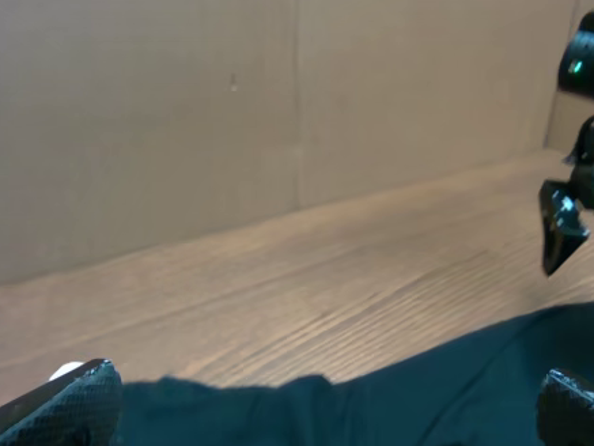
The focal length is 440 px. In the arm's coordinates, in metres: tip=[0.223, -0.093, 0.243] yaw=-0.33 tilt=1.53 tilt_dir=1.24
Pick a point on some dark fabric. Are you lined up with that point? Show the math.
Dark fabric: at (437, 415)
Where the gripper would land if it went straight down: below the picture
Gap right in the picture ≈ 0.100 m
Gap up in the picture ≈ 0.199 m
Picture right, in the arm's axes = (cos(yaw), sin(yaw)) = (cos(-0.33), sin(-0.33)) = (0.946, -0.324)
Picture up, in the arm's axes = (-sin(yaw), cos(yaw)) = (0.324, 0.946)
Move = gap right × picture right + gap up × picture up = 0.100 × (0.946, -0.324) + 0.199 × (0.324, 0.946) = (0.159, 0.156) m
Goal = tip + move = (0.223, -0.093) + (0.159, 0.156) = (0.382, 0.063) m
Distance to move = √(0.159² + 0.156²) = 0.223 m
Lined up (within 0.02 m)? 0.223 ≥ 0.02, so no
